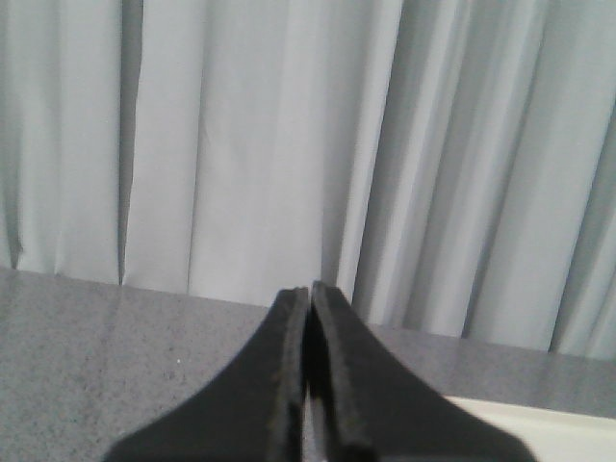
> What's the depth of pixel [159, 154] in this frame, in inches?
About 23.9 inches.
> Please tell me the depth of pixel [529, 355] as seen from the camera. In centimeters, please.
About 67.6 centimeters.
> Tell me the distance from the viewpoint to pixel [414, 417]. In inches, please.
About 2.5 inches.
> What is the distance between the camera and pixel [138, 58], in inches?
About 23.7 inches.
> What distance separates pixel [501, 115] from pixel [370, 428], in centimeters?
About 65.3 centimeters.
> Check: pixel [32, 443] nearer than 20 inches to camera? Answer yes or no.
Yes.
